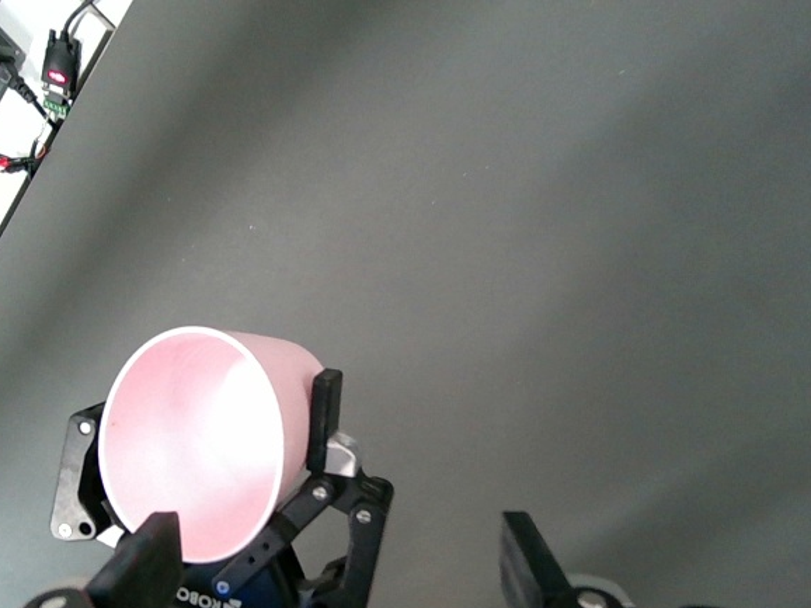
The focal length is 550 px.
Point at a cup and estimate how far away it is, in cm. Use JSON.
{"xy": [204, 427], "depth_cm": 23.8}
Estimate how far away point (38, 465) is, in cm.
84.4
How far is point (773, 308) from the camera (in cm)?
53.1
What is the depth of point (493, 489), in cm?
67.5
